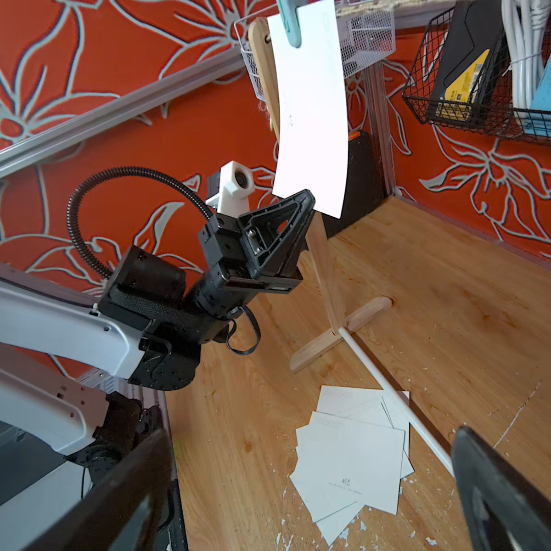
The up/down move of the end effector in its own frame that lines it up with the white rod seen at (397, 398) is 28.2 cm down.
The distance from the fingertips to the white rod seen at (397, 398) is 41.1 cm.
